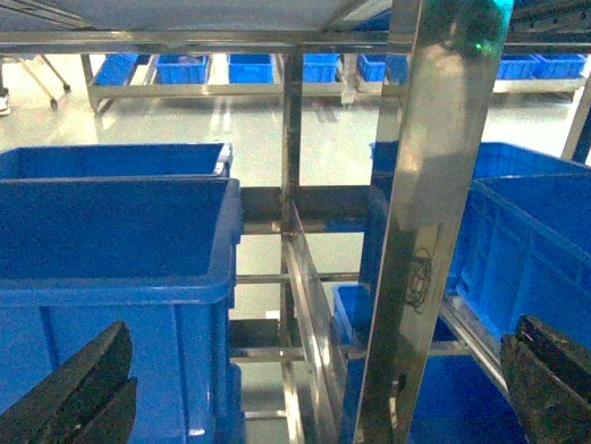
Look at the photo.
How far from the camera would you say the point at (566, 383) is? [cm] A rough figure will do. approx. 8cm
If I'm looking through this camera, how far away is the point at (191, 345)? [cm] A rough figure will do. approx. 37cm
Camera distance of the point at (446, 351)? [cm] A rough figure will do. approx. 63cm
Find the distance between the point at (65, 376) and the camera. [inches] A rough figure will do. approx. 3in
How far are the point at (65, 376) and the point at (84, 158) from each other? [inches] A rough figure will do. approx. 38in
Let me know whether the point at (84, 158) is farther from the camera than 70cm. yes
